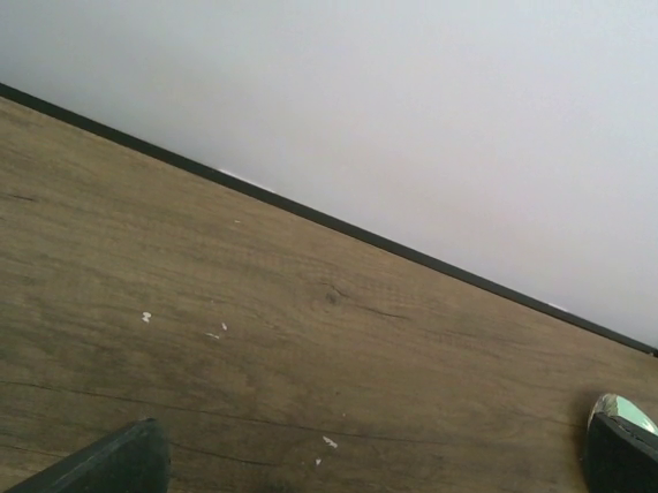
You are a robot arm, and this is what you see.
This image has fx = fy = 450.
How far is the black edge strip at (290,206) from where the fingertips are? Use a full sentence.
Distance from the claw tips to the black edge strip at (290,206) is estimated at 44.4 cm.
